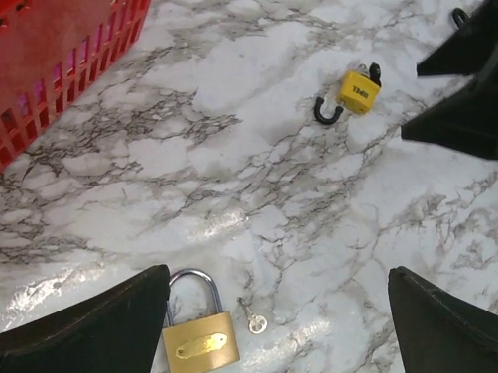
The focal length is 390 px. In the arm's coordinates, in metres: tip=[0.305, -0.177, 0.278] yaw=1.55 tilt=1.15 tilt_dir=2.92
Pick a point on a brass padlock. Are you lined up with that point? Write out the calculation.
Brass padlock: pixel (199, 345)
Going straight down, the gripper lands at: (178, 300)
Error right in the picture: about 0.020 m
Error up in the picture: about -0.042 m
Picture right, in the arm's axes = (cos(yaw), sin(yaw)) = (cos(1.55), sin(1.55)) = (0.021, 1.000)
Picture up, in the arm's axes = (-sin(yaw), cos(yaw)) = (-1.000, 0.021)
Move = error right * picture right + error up * picture up = 0.020 * (0.021, 1.000) + (-0.042) * (-1.000, 0.021) = (0.042, 0.019) m
New position = tip + move = (0.305, -0.177) + (0.042, 0.019) = (0.347, -0.158) m
Distance to move = sqrt(0.042^2 + 0.019^2) = 0.046 m
Lined up (within 0.02 m)? 0.046 >= 0.02, so no
